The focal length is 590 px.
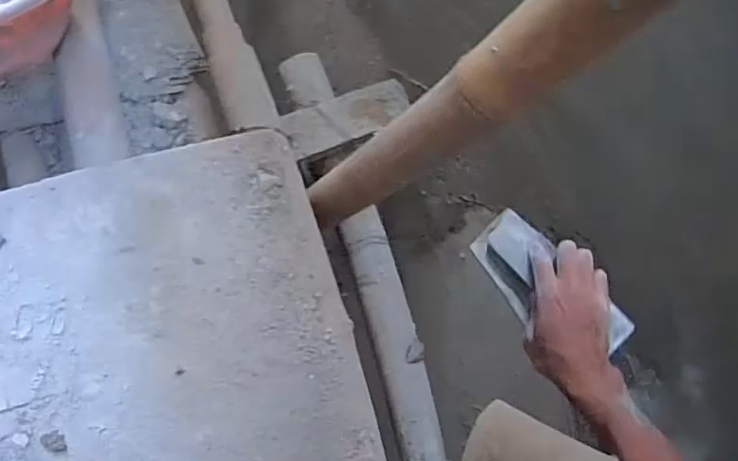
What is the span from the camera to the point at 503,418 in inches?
13.06

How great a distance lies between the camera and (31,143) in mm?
668

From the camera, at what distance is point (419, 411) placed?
0.81 m

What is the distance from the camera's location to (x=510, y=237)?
0.65 meters

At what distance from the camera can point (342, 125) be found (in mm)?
796

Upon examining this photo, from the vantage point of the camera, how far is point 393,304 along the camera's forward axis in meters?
0.83

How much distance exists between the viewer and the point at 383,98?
839 millimetres

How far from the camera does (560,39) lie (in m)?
0.36

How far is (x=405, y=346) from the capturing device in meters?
0.82
